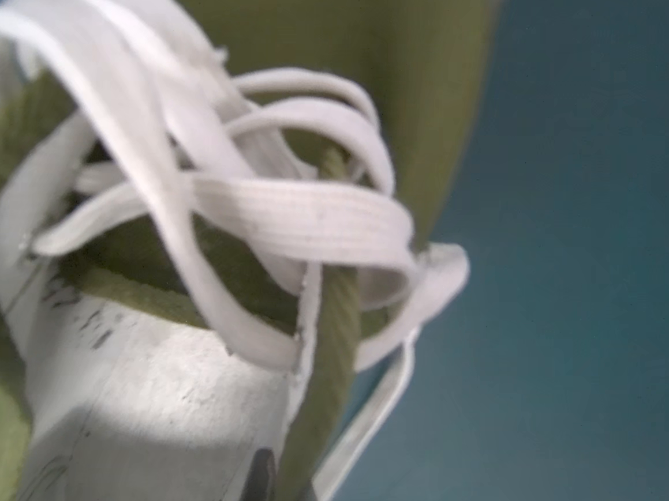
pixel (439, 338) ↔ pixel (534, 268) distance (m): 0.050
farther item, pixel (638, 88) vs pixel (656, 417): pixel (656, 417)
pixel (529, 487) to pixel (635, 278) straight line (m): 0.102
